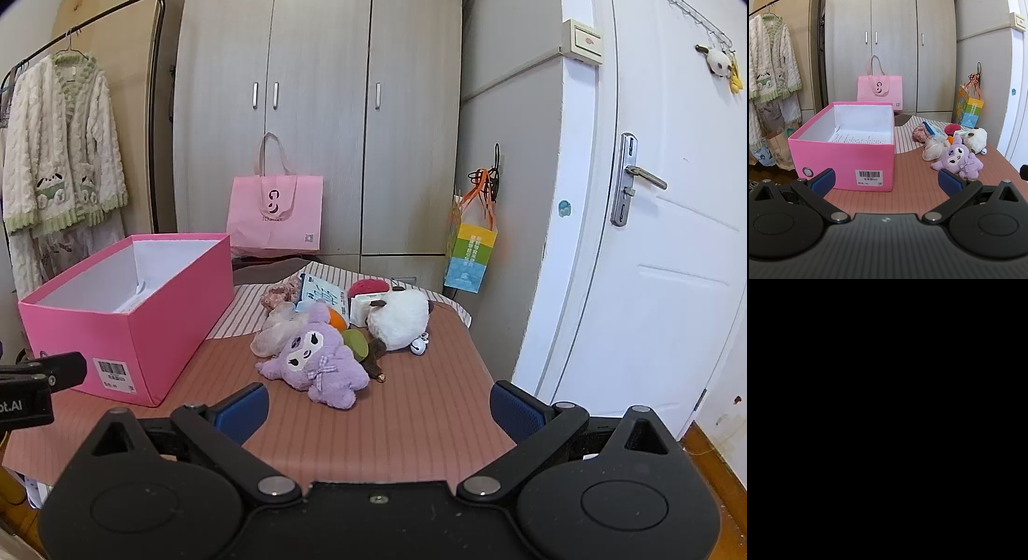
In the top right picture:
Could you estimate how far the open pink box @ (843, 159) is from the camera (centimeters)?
Approx. 27.5 cm.
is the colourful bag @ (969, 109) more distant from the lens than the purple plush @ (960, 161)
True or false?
True.
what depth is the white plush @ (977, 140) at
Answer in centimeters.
Approx. 42.1 cm.
